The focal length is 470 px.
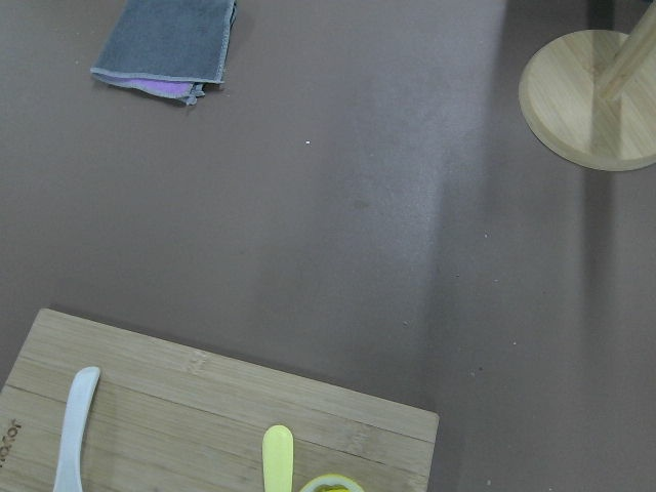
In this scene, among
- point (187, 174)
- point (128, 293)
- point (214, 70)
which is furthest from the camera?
point (214, 70)

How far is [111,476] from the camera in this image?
0.34 meters

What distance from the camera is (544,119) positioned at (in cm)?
42.6

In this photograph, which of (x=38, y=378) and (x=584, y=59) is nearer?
(x=38, y=378)

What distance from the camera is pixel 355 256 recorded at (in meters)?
0.40

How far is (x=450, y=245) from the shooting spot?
0.40 metres

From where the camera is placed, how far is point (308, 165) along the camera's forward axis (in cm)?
43.7

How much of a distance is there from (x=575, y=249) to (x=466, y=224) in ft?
0.30

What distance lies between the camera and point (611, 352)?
14.36 inches

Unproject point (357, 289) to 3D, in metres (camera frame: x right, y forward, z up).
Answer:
(0.023, 0.394, -0.038)

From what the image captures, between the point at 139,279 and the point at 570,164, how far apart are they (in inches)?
15.40

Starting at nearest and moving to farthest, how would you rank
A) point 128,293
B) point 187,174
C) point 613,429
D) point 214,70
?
point 613,429 < point 128,293 < point 187,174 < point 214,70

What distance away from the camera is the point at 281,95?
0.47 metres

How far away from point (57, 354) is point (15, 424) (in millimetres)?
57

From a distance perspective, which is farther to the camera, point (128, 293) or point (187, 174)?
point (187, 174)

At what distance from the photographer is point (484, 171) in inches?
16.69

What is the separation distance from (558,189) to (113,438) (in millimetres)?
412

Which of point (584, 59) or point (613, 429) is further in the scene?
point (584, 59)

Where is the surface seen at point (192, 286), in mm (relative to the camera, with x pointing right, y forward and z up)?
(-117, 404, -36)

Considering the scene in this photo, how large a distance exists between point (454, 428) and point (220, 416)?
0.17 metres

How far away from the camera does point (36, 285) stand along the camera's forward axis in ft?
1.35

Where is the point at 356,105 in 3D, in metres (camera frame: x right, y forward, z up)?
(0.026, 0.457, 0.134)

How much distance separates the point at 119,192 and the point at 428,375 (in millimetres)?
319
